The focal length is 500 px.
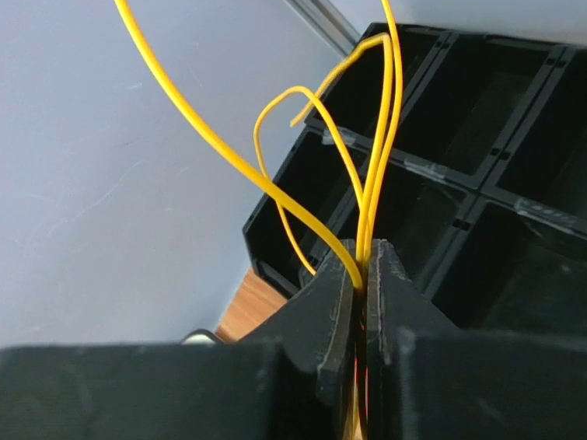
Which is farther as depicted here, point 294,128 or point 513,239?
point 294,128

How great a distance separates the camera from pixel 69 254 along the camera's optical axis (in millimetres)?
592

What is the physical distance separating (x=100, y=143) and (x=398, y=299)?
0.542 metres

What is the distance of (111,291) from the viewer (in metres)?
0.631

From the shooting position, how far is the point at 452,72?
466mm

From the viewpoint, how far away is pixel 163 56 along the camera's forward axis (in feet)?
1.933

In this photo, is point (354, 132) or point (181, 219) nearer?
point (354, 132)

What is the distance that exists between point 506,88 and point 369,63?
0.500 feet

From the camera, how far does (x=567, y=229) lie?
0.320 m

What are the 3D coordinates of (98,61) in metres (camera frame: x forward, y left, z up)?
(0.553, 0.204, 0.168)

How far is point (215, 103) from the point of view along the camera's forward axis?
0.641 metres

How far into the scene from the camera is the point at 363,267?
11.9 cm

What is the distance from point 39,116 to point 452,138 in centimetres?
41.9

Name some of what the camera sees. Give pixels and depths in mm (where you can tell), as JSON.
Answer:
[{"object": "yellow cable", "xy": [367, 232]}, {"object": "black tray", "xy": [571, 187], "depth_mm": 404}]

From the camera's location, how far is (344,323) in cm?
8.8

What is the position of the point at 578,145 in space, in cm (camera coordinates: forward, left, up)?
(41.6, -25.4, 6.6)

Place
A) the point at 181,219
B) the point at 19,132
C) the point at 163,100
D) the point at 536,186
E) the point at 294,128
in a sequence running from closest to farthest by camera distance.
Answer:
the point at 536,186 < the point at 19,132 < the point at 163,100 < the point at 181,219 < the point at 294,128

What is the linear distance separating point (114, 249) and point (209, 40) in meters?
0.273
